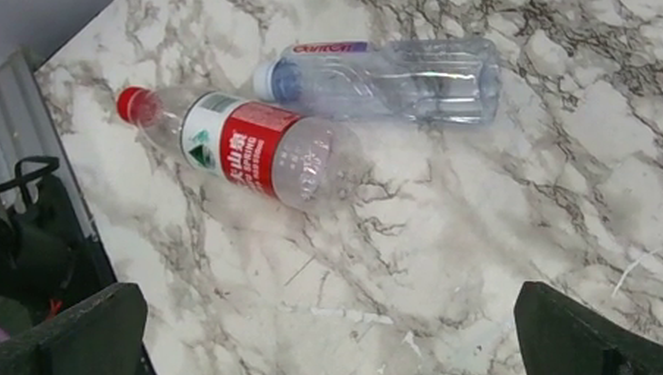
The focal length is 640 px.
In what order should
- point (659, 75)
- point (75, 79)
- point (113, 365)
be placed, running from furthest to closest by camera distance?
point (75, 79), point (659, 75), point (113, 365)

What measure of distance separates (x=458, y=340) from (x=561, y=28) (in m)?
0.225

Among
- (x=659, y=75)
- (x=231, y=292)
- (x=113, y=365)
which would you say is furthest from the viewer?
(x=231, y=292)

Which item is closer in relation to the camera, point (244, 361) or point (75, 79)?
point (244, 361)

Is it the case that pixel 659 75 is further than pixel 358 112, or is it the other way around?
pixel 358 112

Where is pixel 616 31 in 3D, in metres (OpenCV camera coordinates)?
(0.190, -0.104, 0.418)

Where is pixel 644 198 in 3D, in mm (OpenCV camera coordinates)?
(187, 7, 371)

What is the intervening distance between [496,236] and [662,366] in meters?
0.319

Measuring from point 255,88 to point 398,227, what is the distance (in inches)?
6.08

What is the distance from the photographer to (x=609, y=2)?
16.89 inches

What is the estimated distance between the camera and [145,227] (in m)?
0.538

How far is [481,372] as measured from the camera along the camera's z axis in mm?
375

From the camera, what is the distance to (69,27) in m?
0.728

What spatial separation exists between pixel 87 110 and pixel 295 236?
0.286m

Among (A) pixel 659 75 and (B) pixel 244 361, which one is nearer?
(A) pixel 659 75

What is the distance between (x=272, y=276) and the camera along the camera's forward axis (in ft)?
1.527

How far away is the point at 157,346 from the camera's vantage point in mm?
487

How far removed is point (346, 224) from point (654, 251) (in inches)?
7.88

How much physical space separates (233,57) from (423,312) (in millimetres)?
291

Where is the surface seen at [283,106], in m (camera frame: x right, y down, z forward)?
(-0.035, -0.060, 0.479)

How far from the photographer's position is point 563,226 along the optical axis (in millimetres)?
386

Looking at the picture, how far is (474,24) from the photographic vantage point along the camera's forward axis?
0.470 meters

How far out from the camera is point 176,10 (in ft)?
2.054
